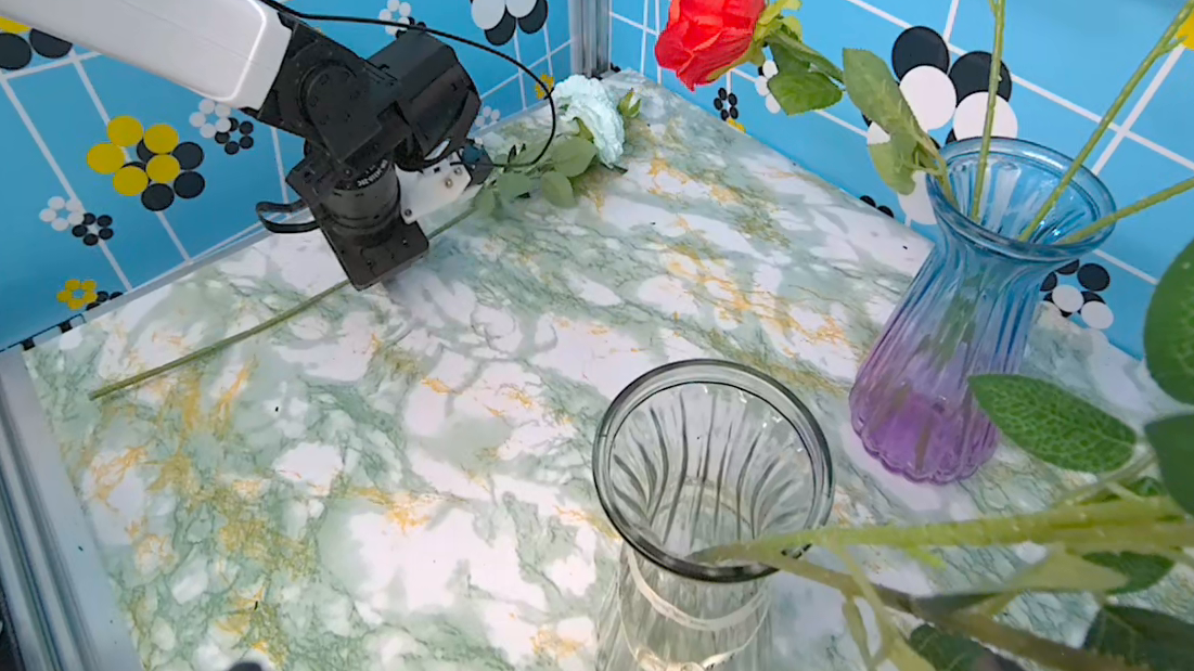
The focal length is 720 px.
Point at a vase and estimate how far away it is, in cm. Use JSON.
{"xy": [955, 336], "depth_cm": 45.4}
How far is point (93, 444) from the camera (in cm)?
54.7
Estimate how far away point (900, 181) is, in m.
0.401
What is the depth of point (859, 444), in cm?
56.8
